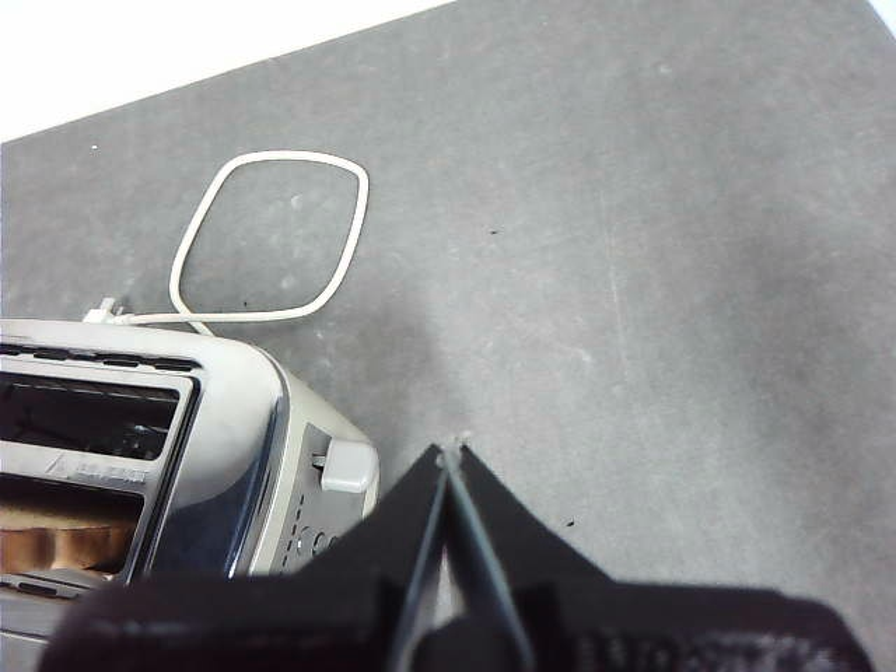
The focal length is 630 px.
Prompt: Relative to where the hand is now, is the toaster left or right?
Response: Pretty sure it's left.

Prompt: Determine the axial distance between the fingertips and the toaster.
Response: It's 15.9 cm.

